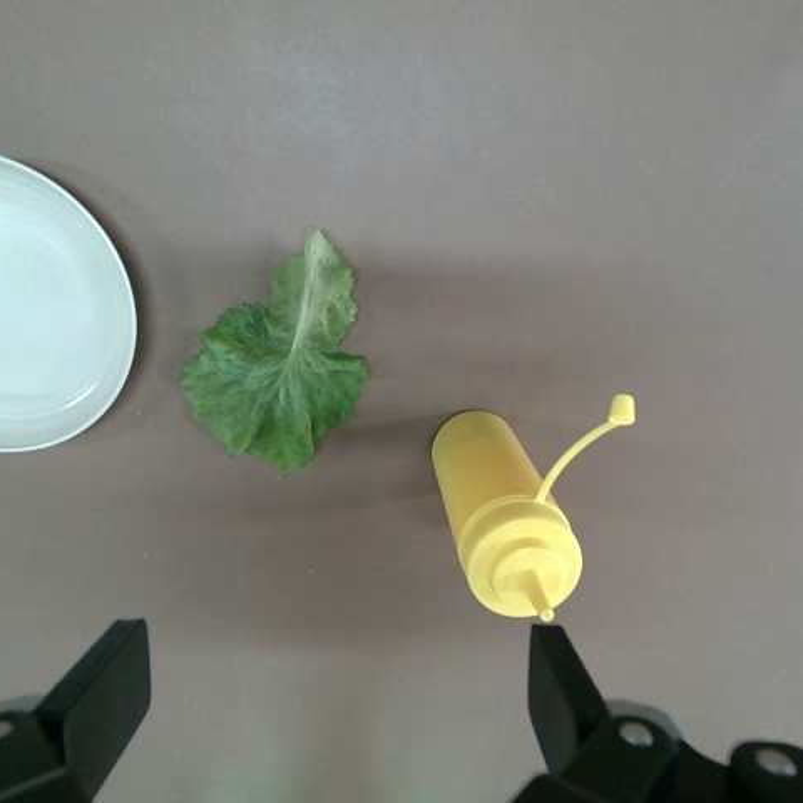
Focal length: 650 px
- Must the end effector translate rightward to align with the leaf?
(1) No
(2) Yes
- (1)
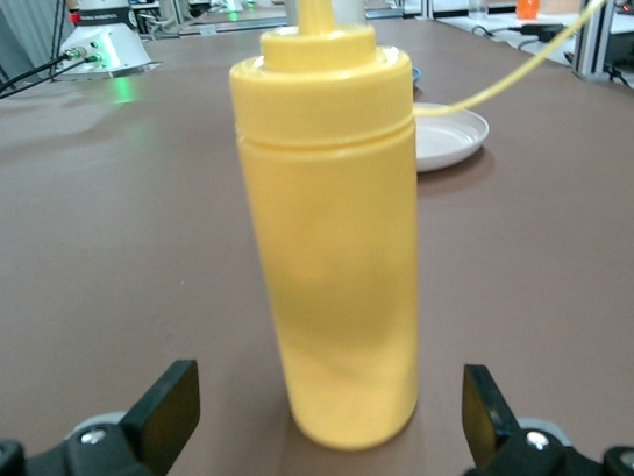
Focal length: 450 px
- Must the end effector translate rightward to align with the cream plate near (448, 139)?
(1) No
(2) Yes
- (2)
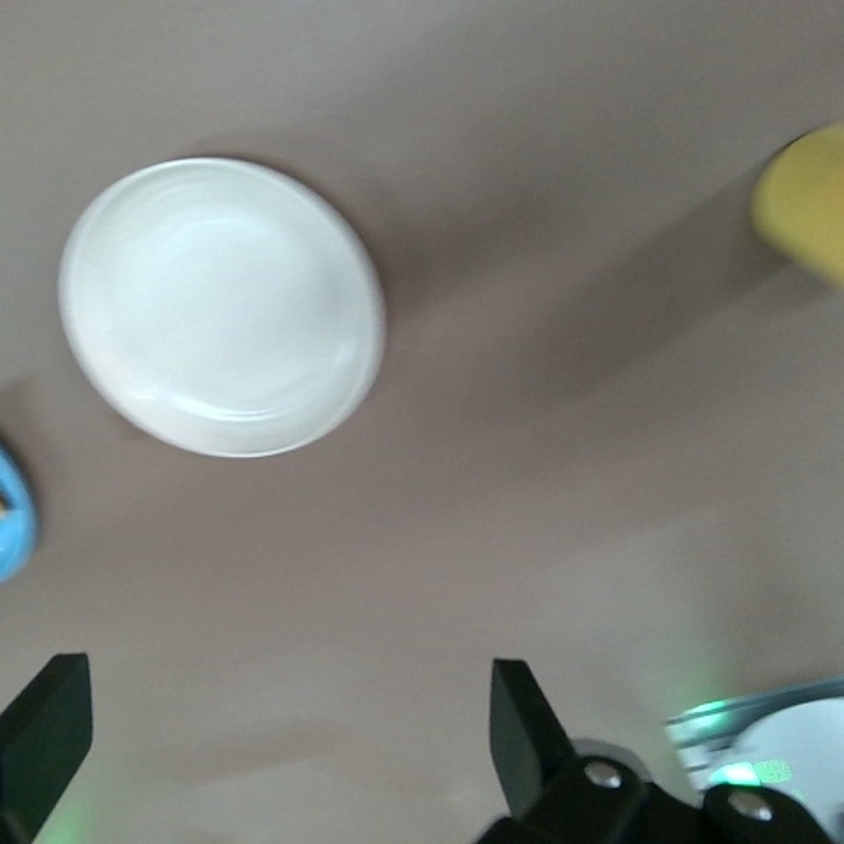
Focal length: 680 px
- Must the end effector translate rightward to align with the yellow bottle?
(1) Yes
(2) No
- (1)
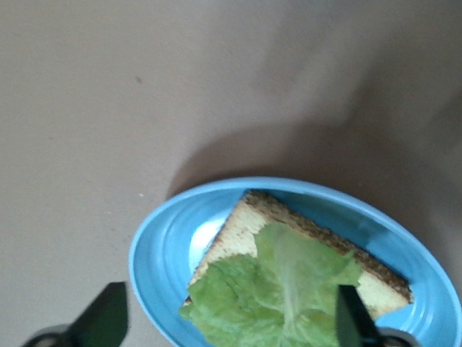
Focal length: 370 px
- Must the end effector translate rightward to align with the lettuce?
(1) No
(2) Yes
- (2)
